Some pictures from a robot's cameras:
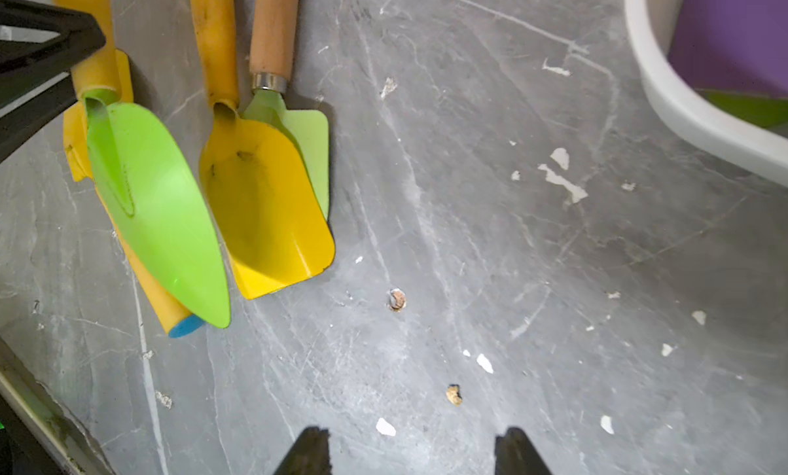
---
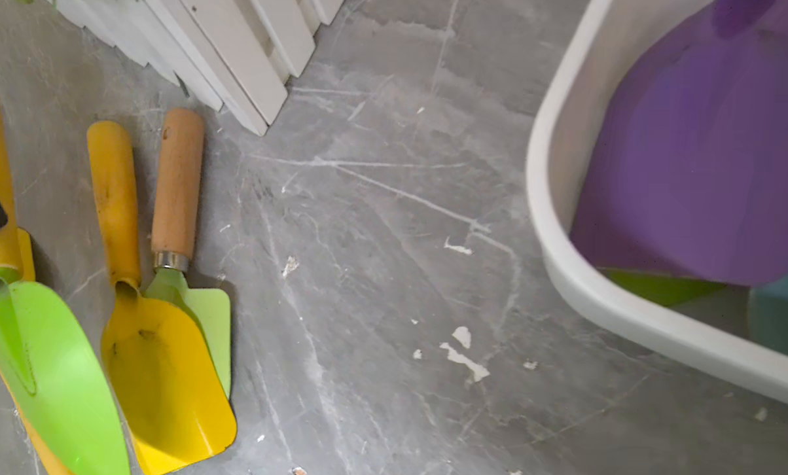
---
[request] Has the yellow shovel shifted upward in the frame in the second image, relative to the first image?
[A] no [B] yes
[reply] A
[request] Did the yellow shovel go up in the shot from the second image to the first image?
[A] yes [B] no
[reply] A
